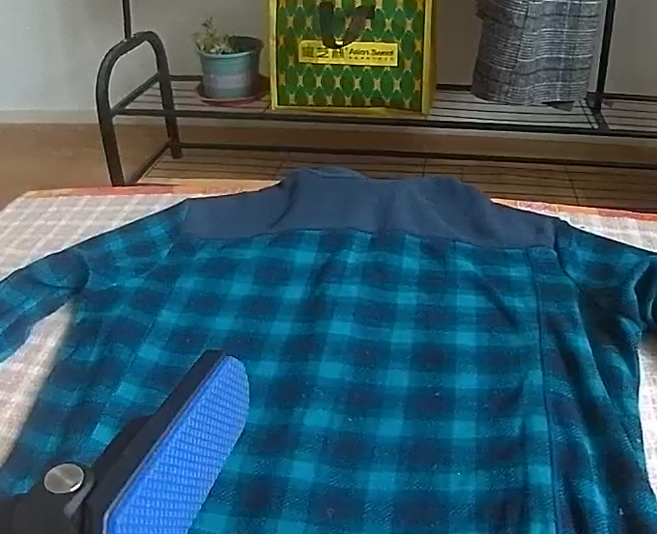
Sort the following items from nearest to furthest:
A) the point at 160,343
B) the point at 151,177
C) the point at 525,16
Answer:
the point at 160,343 → the point at 525,16 → the point at 151,177

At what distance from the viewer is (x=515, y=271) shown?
0.596m

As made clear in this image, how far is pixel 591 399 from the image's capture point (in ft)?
1.428

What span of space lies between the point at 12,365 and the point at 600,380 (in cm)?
55.5

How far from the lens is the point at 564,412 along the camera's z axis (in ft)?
1.417

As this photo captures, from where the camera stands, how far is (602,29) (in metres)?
1.093

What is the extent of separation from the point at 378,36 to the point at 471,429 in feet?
2.847

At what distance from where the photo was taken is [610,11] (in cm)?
104.9

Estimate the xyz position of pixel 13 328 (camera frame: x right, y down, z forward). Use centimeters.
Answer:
(-33.6, 7.4, 56.2)

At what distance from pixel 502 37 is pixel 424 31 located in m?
0.183

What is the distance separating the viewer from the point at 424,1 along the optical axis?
103.8 centimetres

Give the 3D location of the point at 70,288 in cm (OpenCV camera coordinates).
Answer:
(-28.5, 3.1, 60.9)

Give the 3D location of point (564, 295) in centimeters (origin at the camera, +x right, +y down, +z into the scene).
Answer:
(23.0, 3.1, 55.3)

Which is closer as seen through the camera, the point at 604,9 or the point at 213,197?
the point at 213,197

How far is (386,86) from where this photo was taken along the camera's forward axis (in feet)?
3.760

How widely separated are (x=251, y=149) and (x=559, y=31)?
86.4 centimetres

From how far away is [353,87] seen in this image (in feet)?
3.806

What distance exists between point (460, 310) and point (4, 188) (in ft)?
4.830

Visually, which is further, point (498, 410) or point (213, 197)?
point (213, 197)

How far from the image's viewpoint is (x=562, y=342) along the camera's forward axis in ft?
1.618

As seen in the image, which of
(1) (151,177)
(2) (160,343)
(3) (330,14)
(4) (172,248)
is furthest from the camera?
(1) (151,177)

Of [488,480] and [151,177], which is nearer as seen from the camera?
[488,480]

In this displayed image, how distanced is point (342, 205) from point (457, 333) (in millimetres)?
247
